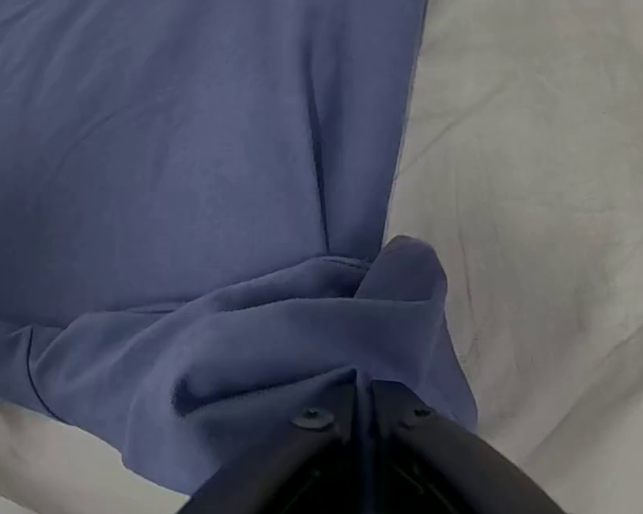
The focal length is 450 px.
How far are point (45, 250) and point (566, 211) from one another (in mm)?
248

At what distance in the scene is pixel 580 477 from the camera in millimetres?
141

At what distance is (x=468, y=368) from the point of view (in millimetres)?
162

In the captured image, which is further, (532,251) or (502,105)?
(502,105)

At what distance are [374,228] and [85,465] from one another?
16.4 centimetres

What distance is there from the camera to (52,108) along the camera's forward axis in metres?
0.232

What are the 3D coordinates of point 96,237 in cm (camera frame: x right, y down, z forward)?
(-10.9, -0.7, 20.1)

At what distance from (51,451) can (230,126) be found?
17.6 cm

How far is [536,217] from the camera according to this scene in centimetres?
17.8

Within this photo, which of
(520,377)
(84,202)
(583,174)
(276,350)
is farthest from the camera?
(84,202)

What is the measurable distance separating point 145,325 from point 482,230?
143mm

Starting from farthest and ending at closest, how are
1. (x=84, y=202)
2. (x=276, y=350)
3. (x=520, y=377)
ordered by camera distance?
(x=84, y=202)
(x=520, y=377)
(x=276, y=350)

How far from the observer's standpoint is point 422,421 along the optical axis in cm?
8.7

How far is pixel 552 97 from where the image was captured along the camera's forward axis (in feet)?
0.652

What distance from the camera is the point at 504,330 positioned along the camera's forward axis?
165mm

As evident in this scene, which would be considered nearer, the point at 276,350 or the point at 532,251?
the point at 276,350

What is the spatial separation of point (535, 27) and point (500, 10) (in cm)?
2.4

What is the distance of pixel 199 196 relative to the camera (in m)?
0.202

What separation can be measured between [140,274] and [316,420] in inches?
5.15

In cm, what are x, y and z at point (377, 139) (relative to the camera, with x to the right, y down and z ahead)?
(2.5, -5.4, 19.9)

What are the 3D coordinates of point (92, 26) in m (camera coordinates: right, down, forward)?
(-0.162, -0.150, 0.256)

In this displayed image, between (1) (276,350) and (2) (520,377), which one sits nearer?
(1) (276,350)

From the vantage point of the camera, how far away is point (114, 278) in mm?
194
